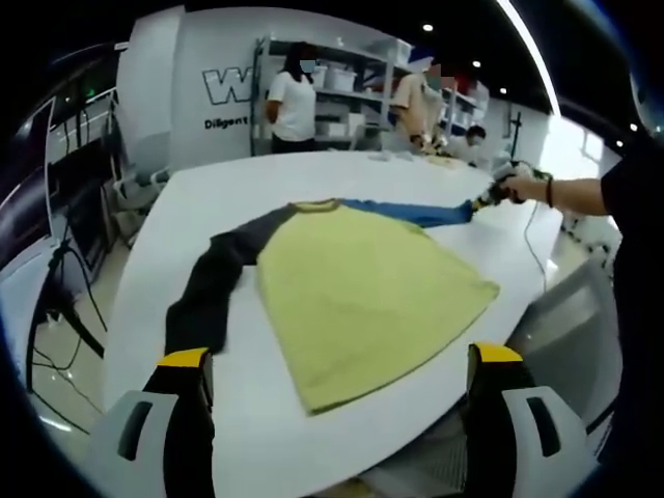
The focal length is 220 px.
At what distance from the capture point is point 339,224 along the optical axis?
0.47 m

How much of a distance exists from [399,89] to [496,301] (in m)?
1.73

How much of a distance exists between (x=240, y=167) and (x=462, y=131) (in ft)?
14.01

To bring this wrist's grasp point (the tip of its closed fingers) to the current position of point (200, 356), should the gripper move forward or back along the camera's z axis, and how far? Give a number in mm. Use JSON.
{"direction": "back", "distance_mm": 40}

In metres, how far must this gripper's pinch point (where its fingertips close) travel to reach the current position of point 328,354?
0.12

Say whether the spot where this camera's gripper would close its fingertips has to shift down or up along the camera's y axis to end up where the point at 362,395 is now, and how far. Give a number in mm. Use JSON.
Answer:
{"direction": "down", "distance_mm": 100}

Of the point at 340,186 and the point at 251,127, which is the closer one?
the point at 340,186

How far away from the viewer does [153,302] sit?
0.798 ft

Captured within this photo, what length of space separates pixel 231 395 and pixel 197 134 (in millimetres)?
2723

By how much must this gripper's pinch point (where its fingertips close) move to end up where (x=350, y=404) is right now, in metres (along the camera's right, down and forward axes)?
(0.016, 0.105, 0.057)

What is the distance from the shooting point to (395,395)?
0.620ft

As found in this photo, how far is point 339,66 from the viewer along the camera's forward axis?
2.26 meters

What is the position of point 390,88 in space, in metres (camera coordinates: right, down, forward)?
(0.666, -1.977, 2.139)

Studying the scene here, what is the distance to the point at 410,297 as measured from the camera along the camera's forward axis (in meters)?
0.31

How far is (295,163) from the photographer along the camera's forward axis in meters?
0.91

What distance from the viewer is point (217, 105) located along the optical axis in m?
1.85

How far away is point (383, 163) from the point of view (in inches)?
41.71

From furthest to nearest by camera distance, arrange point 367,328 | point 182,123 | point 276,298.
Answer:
point 182,123, point 276,298, point 367,328

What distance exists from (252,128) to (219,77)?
81.5 centimetres

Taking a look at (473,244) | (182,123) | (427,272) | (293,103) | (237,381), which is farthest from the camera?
(182,123)

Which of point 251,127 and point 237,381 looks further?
point 251,127

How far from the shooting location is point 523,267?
39.6cm

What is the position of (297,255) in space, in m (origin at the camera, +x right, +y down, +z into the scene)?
(-0.066, 0.011, 0.366)

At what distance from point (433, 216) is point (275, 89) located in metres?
1.45

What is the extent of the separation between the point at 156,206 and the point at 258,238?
444mm

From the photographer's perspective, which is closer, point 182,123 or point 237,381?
point 237,381

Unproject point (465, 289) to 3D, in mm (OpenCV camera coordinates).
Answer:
(218, 69, 325)
